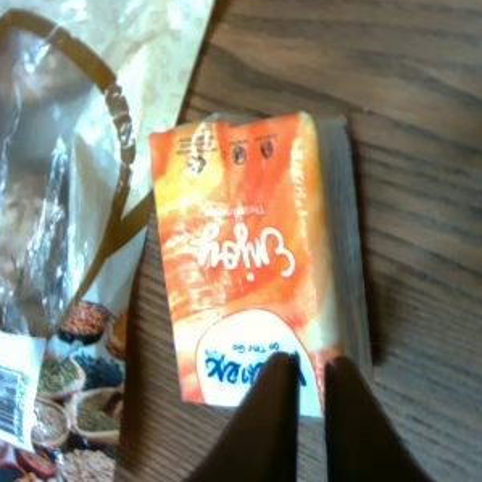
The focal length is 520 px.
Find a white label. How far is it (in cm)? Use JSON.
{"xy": [7, 353], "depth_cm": 15.8}
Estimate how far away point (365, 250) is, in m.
0.145
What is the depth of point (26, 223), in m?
0.158
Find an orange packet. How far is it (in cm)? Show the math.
Location: (253, 178)
Edge pixels: (164, 277), (360, 258)
Apparent size = sqrt((360 - 164)**2 + (277 - 258)**2) = 197 px
Physical size ~ 5.1 cm
Depth = focal length * physical size / apparent size = 520 * 5.1 / 197 = 13.5 cm
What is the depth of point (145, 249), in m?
0.175
